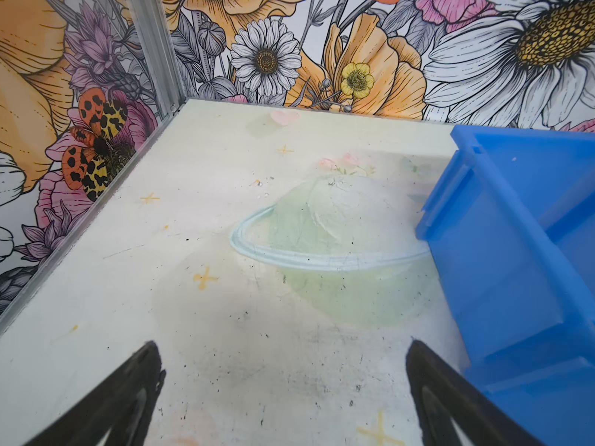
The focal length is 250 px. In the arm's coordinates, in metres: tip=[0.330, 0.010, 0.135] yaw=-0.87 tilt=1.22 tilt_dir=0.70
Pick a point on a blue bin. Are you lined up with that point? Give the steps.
Blue bin: pixel (535, 223)
Spot straight below the gripper: (280, 412)
Error right in the picture ≈ 0.157 m
Error up in the picture ≈ 0.074 m
Picture right, in the arm's axes = (cos(yaw), sin(yaw)) = (cos(-0.87), sin(-0.87)) = (0.645, -0.764)
Picture up, in the arm's axes = (-sin(yaw), cos(yaw)) = (0.764, 0.645)
Move = error right · picture right + error up · picture up = 0.157 · (0.645, -0.764) + 0.074 · (0.764, 0.645) = (0.158, -0.072) m
New position = tip + move = (0.330, 0.010) + (0.158, -0.072) = (0.488, -0.062) m
Distance to move = √(0.158² + (-0.072)²) = 0.174 m
Lined up (within 0.02 m)? 0.174 ≥ 0.02, so no
